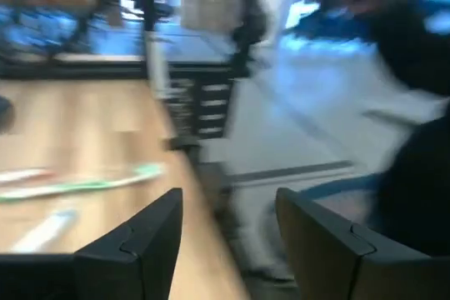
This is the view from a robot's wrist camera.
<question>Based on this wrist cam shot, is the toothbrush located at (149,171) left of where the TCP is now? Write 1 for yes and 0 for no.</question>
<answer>1</answer>
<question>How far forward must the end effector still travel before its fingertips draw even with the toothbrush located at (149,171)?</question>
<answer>About 23.7 centimetres.</answer>
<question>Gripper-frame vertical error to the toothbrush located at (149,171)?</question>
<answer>Down 9.2 centimetres.</answer>
